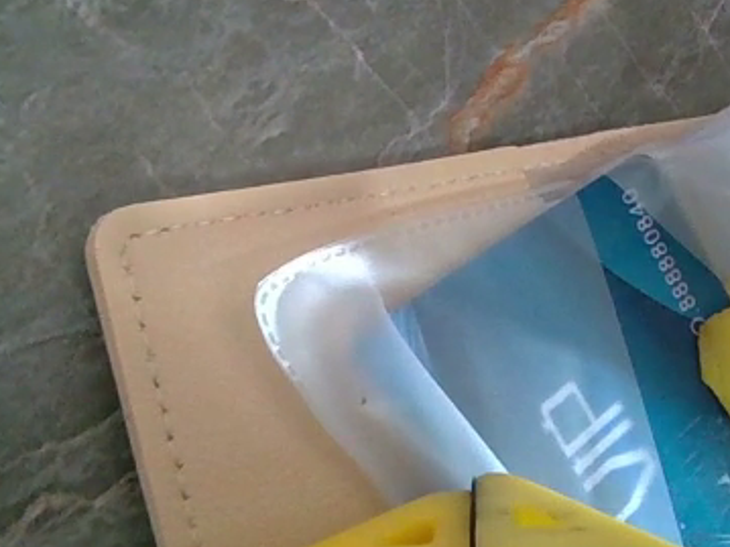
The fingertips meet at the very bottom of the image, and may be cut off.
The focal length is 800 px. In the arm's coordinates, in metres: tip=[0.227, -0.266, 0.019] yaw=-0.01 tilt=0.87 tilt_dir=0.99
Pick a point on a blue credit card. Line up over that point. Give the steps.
Blue credit card: pixel (560, 336)
Where the gripper would land: (445, 514)
Error right in the image ≈ 0.014 m
Error up in the image ≈ 0.023 m
Image right, in the arm's axes = (cos(yaw), sin(yaw)) = (cos(-0.01), sin(-0.01)) = (1.000, -0.010)
Image up, in the arm's axes = (-sin(yaw), cos(yaw)) = (0.010, 1.000)
Move = error right · image right + error up · image up = 0.014 · (1.000, -0.010) + 0.023 · (0.010, 1.000) = (0.014, 0.023) m
New position = tip + move = (0.227, -0.266) + (0.014, 0.023) = (0.241, -0.243) m
Distance to move = √(0.014² + 0.023²) = 0.027 m
Lined up before moving (within 0.02 m)? 0.027 ≥ 0.02, so no
